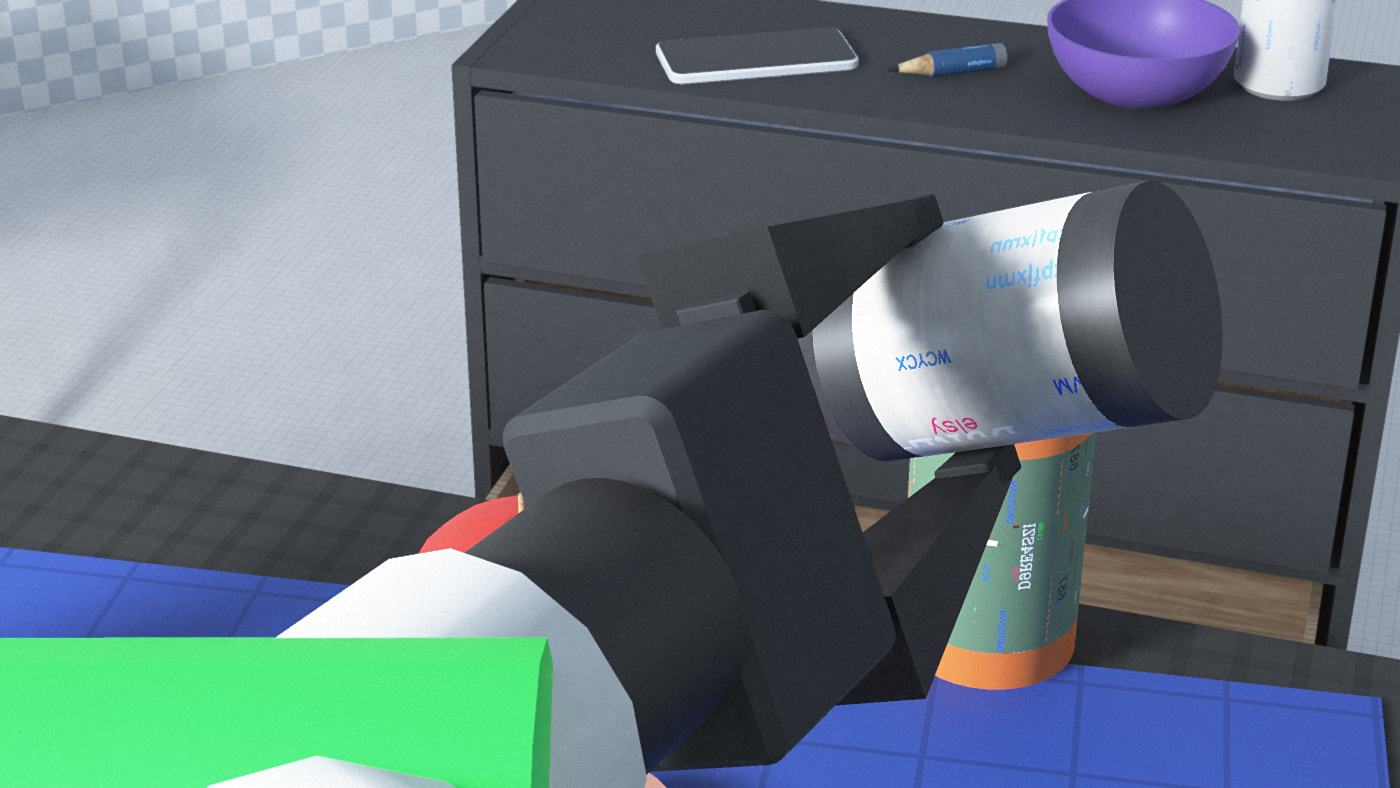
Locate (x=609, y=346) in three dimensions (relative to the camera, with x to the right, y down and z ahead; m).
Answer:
(-0.071, -0.037, 1.890)

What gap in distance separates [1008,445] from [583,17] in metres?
1.33

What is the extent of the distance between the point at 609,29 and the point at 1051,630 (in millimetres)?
1149

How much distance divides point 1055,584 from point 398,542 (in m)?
0.25

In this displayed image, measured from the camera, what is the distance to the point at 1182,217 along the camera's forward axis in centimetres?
60.0

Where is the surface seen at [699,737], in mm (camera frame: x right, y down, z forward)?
(0, 72, 508)

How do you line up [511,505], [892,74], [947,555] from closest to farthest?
[947,555] → [511,505] → [892,74]

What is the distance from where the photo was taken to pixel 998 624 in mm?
801

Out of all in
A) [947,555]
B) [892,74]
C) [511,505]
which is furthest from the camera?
[892,74]

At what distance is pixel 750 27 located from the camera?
188.7cm

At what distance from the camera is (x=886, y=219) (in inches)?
23.04

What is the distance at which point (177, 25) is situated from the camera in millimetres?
3389

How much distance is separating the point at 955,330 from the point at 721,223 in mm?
1222

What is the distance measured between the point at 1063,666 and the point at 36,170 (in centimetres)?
258.6

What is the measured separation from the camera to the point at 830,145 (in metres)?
1.75

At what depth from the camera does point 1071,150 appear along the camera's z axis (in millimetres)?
1706

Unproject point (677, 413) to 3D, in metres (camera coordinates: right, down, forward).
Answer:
(-0.005, 0.004, 0.486)

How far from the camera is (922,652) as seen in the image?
55.8 centimetres

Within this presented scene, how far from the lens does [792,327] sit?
524 millimetres

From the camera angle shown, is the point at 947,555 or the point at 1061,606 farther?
the point at 1061,606

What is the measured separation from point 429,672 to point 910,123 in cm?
137.8

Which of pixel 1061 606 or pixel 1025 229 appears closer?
pixel 1025 229

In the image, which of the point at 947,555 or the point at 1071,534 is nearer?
the point at 947,555
